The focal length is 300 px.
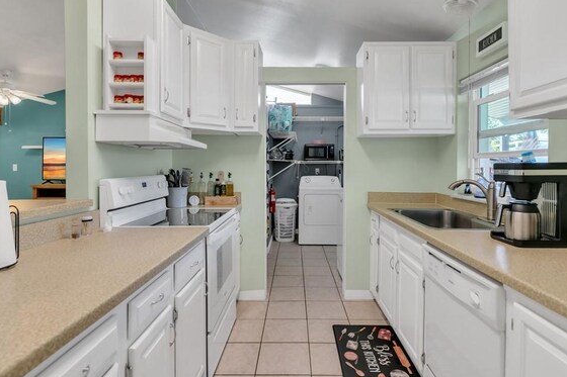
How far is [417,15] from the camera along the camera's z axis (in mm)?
2417

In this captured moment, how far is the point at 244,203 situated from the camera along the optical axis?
292cm

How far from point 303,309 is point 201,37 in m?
2.38

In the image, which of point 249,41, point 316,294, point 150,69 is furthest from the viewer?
point 316,294

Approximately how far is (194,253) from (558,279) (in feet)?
4.70

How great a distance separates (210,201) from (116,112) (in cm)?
126

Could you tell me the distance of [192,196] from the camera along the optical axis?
8.95ft

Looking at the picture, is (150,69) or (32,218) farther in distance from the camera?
(150,69)

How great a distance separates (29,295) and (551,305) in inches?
52.7

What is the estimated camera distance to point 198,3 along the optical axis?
2910 mm

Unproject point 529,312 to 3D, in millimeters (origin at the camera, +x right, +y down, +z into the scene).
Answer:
(731, 370, 899)

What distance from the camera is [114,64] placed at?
1687mm

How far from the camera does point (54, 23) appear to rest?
2.69 meters

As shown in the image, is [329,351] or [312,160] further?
[312,160]

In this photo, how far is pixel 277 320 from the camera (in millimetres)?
2495

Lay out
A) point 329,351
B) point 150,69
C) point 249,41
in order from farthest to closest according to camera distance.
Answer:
point 249,41 > point 329,351 > point 150,69

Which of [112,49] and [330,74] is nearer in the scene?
[112,49]

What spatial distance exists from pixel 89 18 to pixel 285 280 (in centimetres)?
282

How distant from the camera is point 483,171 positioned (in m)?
2.39

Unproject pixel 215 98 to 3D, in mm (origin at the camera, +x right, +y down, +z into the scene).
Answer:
(-541, -718, 2408)

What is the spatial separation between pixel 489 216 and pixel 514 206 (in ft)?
2.23

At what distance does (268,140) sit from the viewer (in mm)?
5249

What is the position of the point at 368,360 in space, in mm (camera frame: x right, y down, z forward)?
(548, 1110, 1980)
